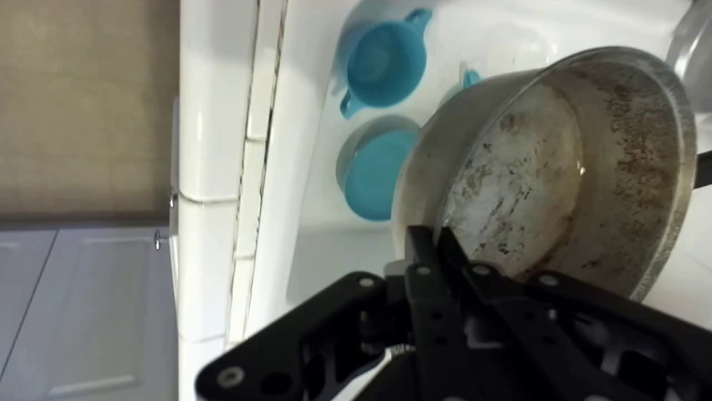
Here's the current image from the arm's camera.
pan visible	Yes
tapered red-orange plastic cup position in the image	Not found
